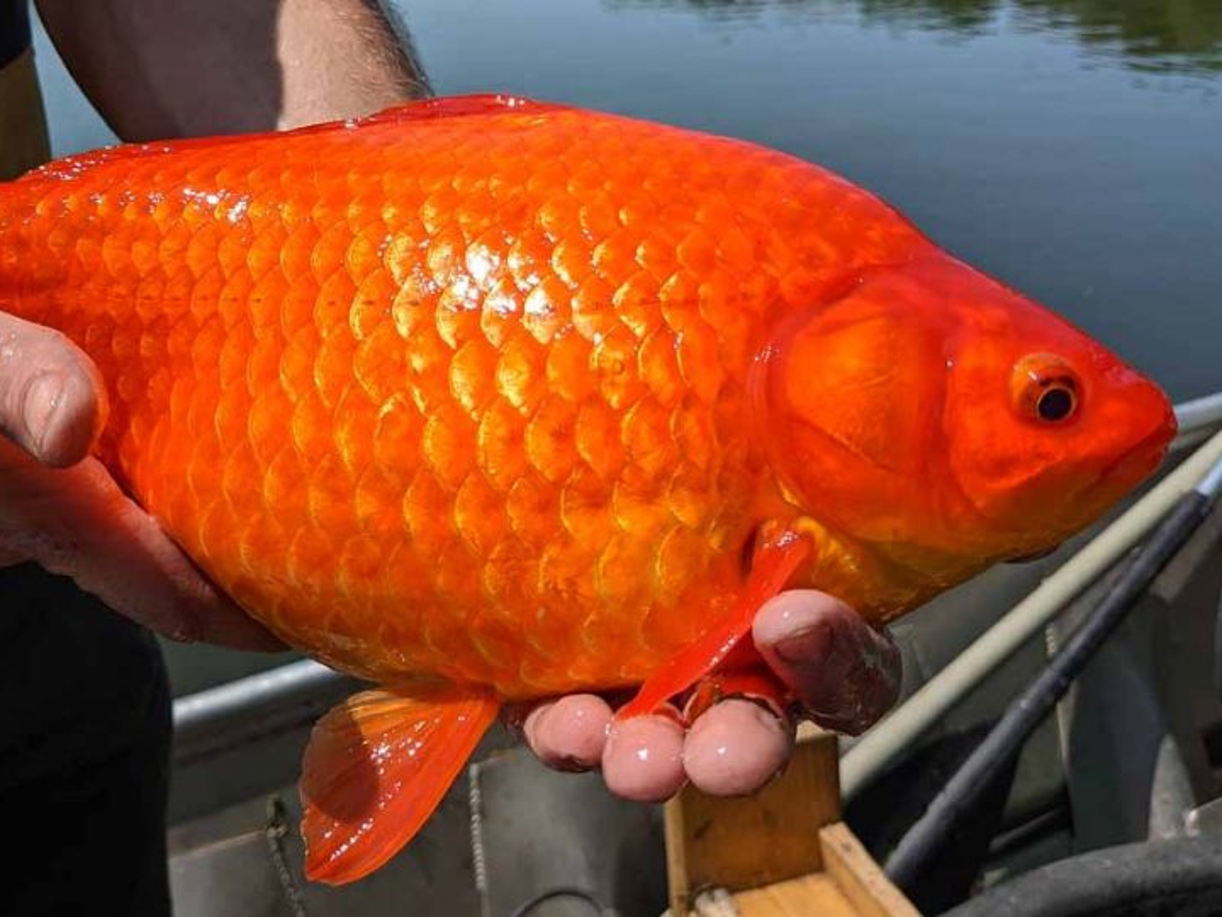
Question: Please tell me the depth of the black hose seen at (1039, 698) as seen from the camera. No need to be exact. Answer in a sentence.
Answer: In this image, the depth of the black hose seen at (1039, 698) is roughly 82 centimeters.

